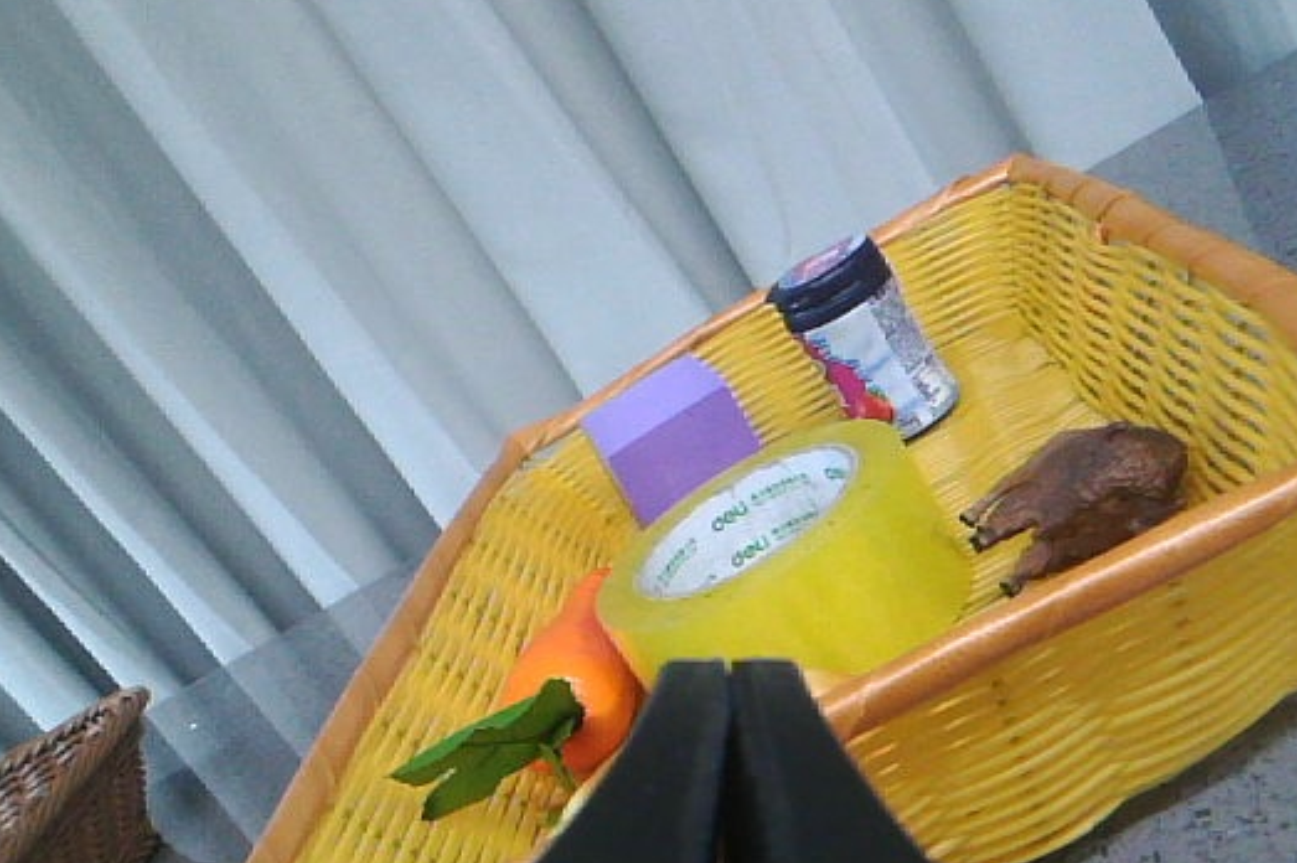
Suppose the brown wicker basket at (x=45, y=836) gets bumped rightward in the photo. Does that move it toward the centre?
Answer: yes
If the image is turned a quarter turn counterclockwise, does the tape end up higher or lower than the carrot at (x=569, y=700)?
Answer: higher
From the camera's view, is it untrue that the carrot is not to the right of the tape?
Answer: no
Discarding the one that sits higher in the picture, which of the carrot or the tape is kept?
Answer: the carrot
